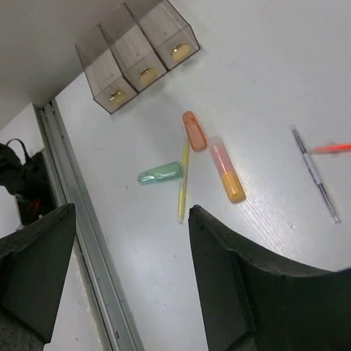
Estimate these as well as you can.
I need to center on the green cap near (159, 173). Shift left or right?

right

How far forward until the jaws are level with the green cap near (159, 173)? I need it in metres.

0.248

